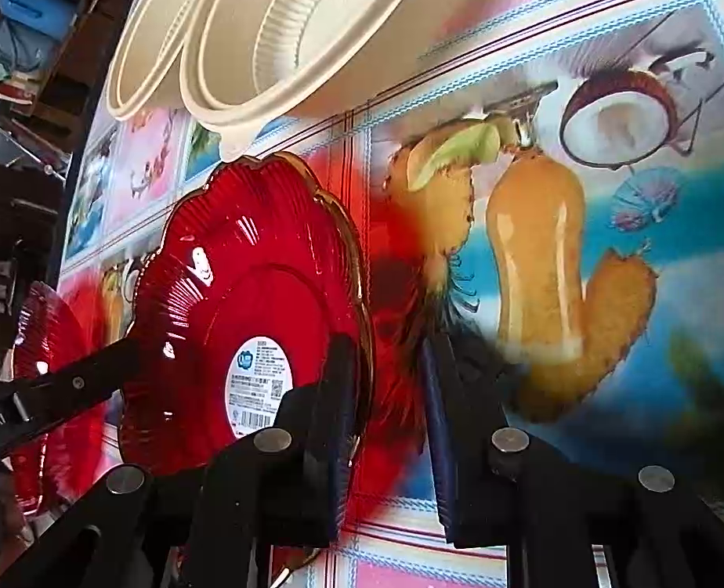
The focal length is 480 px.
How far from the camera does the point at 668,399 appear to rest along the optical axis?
0.089 meters

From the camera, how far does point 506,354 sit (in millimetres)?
119

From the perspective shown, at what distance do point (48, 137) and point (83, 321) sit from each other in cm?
221.0

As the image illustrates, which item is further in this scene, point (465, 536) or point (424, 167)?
point (424, 167)

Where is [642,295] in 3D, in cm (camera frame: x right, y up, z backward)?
(6.4, -0.2, -9.8)

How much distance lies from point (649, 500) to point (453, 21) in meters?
0.159

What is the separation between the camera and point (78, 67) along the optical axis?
56.99 inches

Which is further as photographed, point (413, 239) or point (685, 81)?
point (413, 239)

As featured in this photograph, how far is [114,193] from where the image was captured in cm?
36.6

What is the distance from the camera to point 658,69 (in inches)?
3.94

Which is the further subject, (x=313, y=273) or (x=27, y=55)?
(x=27, y=55)

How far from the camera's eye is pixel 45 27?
1.283m

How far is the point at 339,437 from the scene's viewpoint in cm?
8.5

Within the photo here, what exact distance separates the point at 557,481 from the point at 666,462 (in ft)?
0.130

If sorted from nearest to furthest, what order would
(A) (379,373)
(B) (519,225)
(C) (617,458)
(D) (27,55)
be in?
1. (C) (617,458)
2. (B) (519,225)
3. (A) (379,373)
4. (D) (27,55)

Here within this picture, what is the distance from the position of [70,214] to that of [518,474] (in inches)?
21.65

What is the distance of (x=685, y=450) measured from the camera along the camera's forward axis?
0.275ft

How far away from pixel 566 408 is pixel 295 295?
0.102m

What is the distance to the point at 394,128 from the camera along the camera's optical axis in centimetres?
16.1

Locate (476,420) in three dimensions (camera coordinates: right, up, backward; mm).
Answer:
(21, -24, -87)

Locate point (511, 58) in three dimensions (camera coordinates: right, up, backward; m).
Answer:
(0.047, 0.073, -0.133)

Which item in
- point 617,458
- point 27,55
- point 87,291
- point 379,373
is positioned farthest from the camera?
point 27,55

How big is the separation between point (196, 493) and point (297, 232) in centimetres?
10.8
